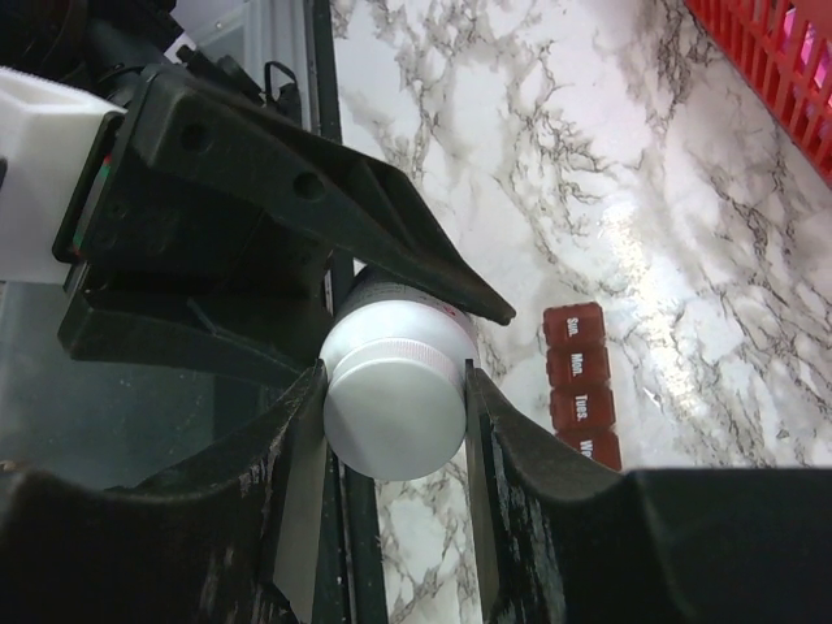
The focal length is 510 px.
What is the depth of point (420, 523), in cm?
37.0
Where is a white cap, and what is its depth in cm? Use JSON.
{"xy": [394, 406], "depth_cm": 13.3}
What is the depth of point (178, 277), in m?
0.170
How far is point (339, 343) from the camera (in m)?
0.147
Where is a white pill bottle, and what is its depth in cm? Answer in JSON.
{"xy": [397, 350], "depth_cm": 13.1}
